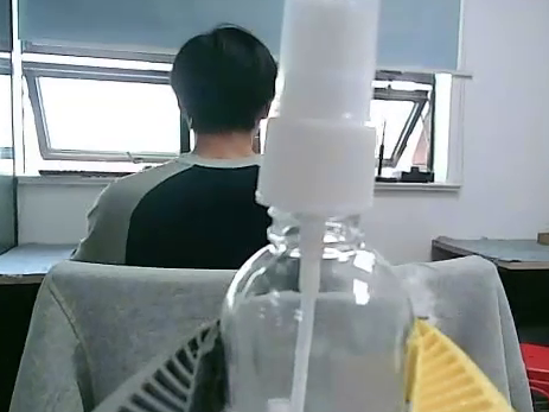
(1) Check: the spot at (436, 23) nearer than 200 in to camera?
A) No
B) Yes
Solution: B) Yes
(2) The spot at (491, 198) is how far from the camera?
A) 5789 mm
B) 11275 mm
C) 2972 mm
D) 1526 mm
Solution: C) 2972 mm
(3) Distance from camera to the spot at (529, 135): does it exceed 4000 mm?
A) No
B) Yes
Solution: A) No
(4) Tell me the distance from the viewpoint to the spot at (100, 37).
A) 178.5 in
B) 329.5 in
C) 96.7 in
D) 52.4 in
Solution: C) 96.7 in
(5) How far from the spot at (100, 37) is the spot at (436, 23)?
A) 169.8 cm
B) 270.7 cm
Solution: A) 169.8 cm
